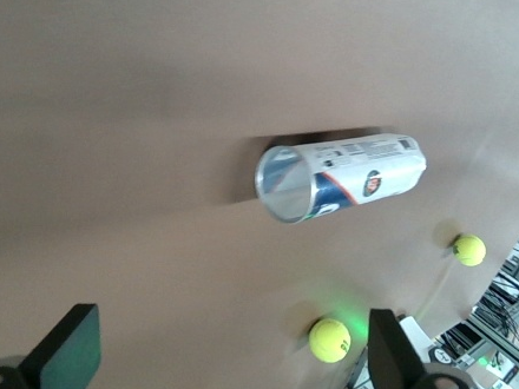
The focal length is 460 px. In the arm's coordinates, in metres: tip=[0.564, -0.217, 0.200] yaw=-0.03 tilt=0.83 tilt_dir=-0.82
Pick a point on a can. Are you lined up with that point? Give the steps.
Can: at (304, 182)
Where the gripper would land, going straight down: (55, 112)
Gap right in the picture ~ 0.177 m
Gap up in the picture ~ -0.117 m
Picture right, in the arm's axes = (cos(yaw), sin(yaw)) = (cos(-0.03), sin(-0.03)) = (1.000, -0.030)
Picture up, in the arm's axes = (-sin(yaw), cos(yaw)) = (0.030, 1.000)
Move = gap right * picture right + gap up * picture up = 0.177 * (1.000, -0.030) + (-0.117) * (0.030, 1.000) = (0.173, -0.122) m
Target = tip + move = (0.564, -0.217) + (0.173, -0.122) = (0.737, -0.339) m
Length of the move = sqrt(0.173**2 + (-0.122)**2) = 0.212 m
Lined up (within 0.02 m)? 0.212 >= 0.02, so no
